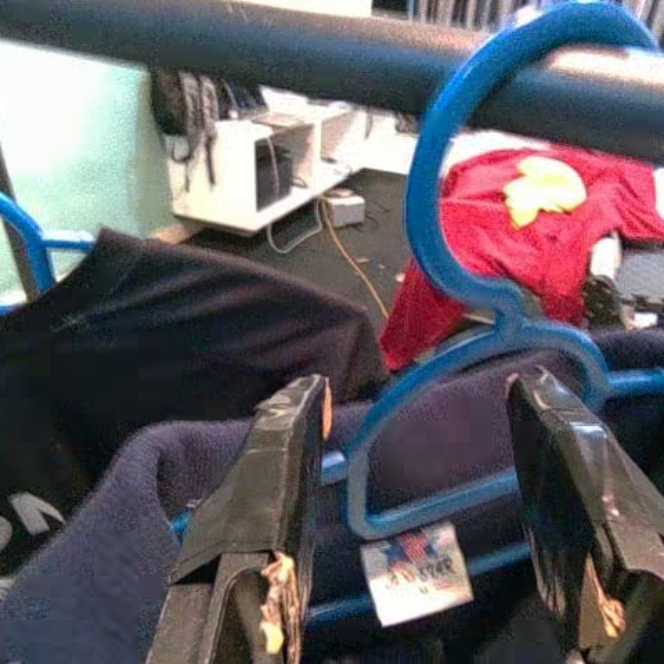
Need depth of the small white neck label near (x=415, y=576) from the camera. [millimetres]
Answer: 185
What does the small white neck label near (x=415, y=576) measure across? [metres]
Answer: 0.033
